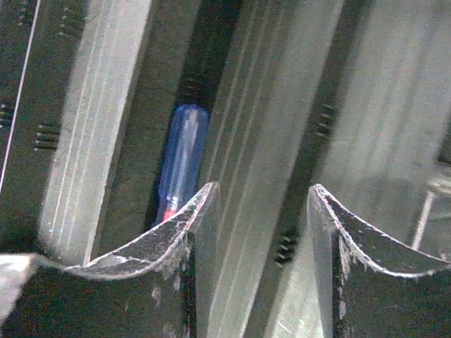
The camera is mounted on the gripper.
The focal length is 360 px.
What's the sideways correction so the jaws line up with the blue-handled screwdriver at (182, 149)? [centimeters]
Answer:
left: 4.8 centimeters
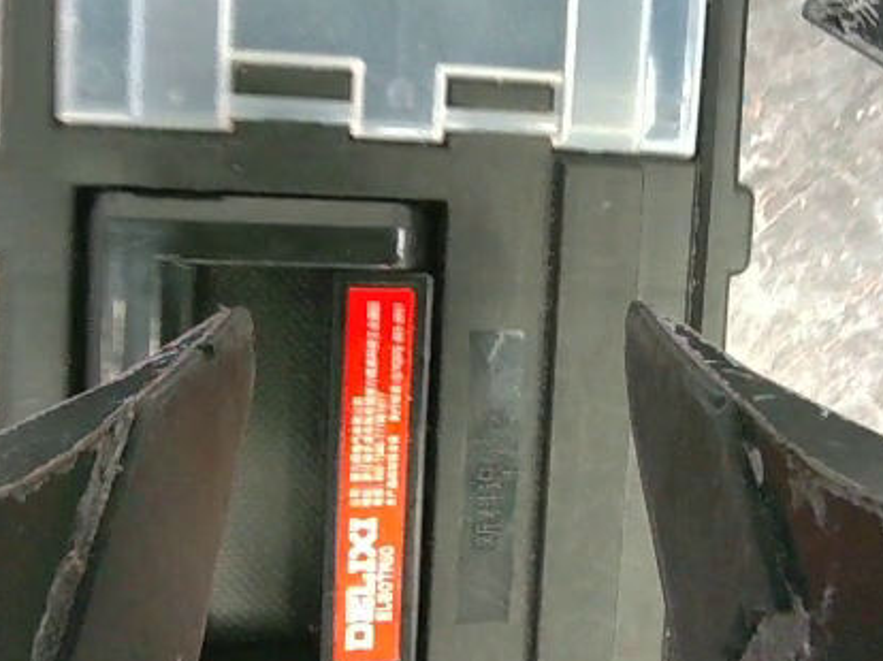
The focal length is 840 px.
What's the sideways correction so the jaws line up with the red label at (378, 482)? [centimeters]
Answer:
left: 1.3 centimeters
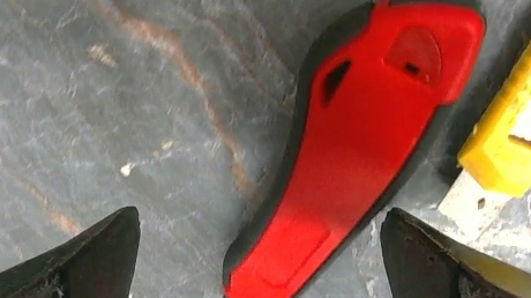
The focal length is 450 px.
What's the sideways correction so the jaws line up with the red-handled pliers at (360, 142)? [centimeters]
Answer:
right: 2.7 centimeters
